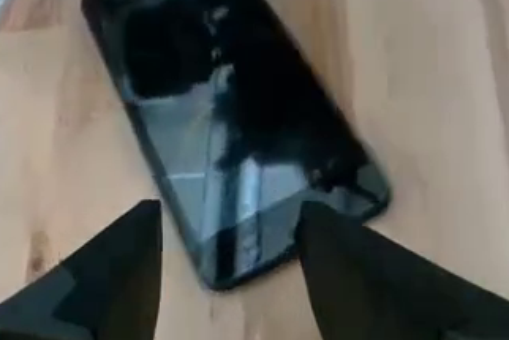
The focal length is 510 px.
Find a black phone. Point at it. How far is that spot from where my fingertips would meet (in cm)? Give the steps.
Where the fingertips would meet: at (236, 225), depth: about 11.0 cm
Black phone: at (225, 108), depth: about 20.5 cm
Forward = object depth - fingertip depth = 20.5 - 11.0 = 9.5 cm
Right of the fingertips: about 0.4 cm
Down from the fingertips: about -3.0 cm
Straight-line distance = sqrt(forward^2 + right^2 + down^2) = sqrt(9.5^2 + 0.4^2 + (-3.0)^2) = 10.0 cm
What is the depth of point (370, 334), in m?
0.075
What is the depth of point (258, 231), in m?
0.184
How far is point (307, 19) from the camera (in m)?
0.217
